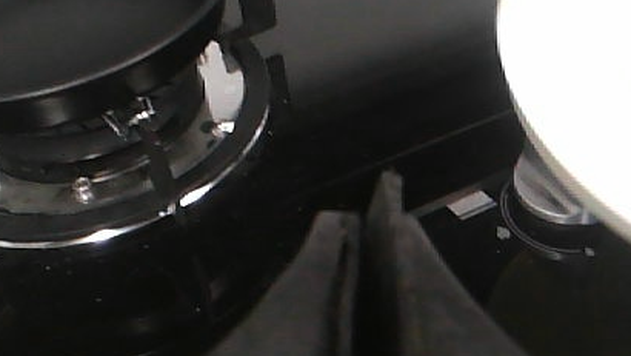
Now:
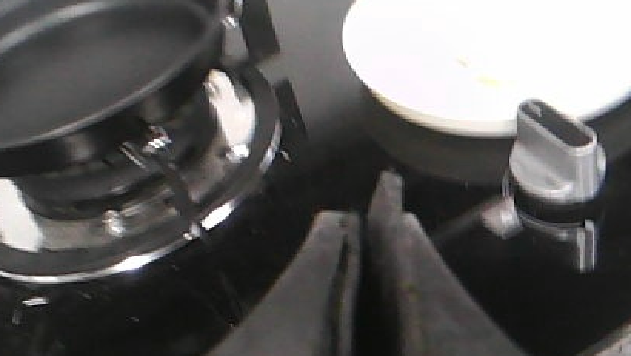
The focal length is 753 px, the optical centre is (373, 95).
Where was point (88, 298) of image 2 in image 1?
[48, 268]
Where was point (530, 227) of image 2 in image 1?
[524, 242]
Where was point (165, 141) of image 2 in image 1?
[150, 112]
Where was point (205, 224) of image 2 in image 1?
[183, 202]
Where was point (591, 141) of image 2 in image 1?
hidden
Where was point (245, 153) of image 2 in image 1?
[231, 130]
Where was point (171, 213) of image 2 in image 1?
[147, 186]
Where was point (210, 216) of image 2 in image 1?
[189, 195]
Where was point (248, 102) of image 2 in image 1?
[238, 76]
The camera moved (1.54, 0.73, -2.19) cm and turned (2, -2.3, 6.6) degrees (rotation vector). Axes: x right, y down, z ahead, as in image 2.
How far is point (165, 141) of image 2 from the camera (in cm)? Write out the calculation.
In image 1: (150, 112)
Lens distortion: small
Without the rotation = (150, 112) rotated by (-2, 2.3, -6.6) degrees = (187, 162)
Shift in x = 187 - 165 = 22 px
Pixels from centre = 187 - 373 = -186 px
Depth = (focal length × move right - pixels from centre × move ahead) / shift = (753 × 1.54 - (-186) × (-2.19)) / 22 = (1159.62 - 407.34) / 22 = 752.28 / 22 = 34.2 cm
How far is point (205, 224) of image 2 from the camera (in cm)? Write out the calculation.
In image 1: (183, 202)
Lens distortion: small
Without the rotation = (183, 202) rotated by (-2, 2.3, -6.6) degrees = (229, 247)
Shift in x = 229 - 205 = 24 px
Pixels from centre = 229 - 373 = -144 px
Depth = (focal length × move right - pixels from centre × move ahead) / shift = (753 × 1.54 - (-144) × (-2.19)) / 24 = (1159.62 - 315.36) / 24 = 844.26 / 24 = 35.2 cm
